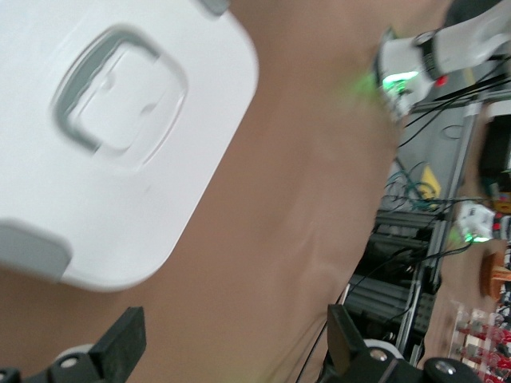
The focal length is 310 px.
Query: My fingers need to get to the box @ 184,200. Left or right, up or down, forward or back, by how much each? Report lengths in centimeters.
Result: left: 7 cm, up: 4 cm, forward: 18 cm
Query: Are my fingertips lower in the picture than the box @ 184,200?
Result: yes
